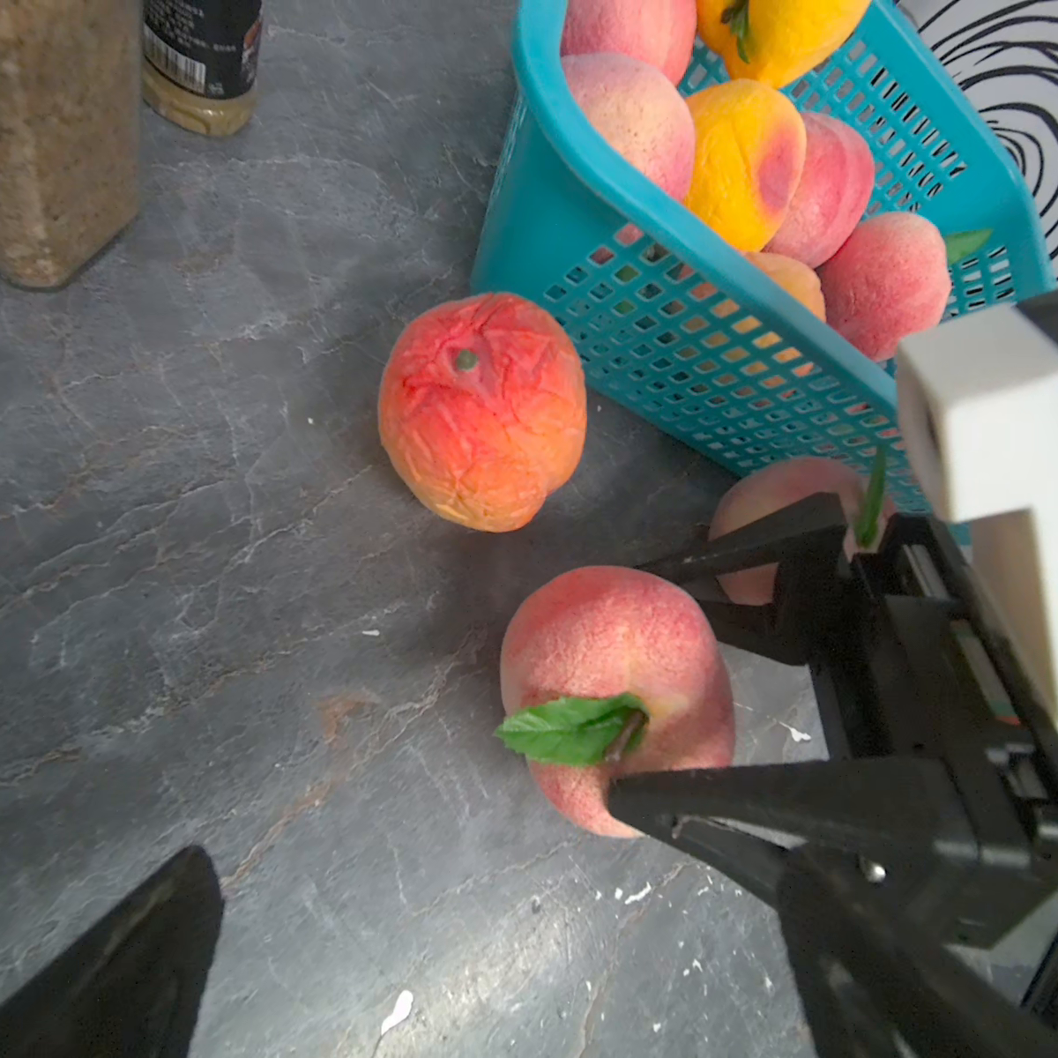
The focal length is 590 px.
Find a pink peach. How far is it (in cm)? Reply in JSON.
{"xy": [635, 108], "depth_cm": 22.3}
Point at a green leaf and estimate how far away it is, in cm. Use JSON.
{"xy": [569, 729], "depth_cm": 16.8}
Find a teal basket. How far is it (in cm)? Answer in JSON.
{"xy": [699, 343], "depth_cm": 21.6}
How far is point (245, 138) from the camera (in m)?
0.220
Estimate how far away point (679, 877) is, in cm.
23.9
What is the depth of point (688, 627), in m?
0.178
